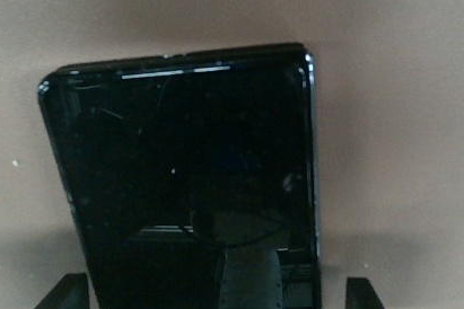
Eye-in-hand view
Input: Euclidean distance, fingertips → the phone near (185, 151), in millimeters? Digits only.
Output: 70
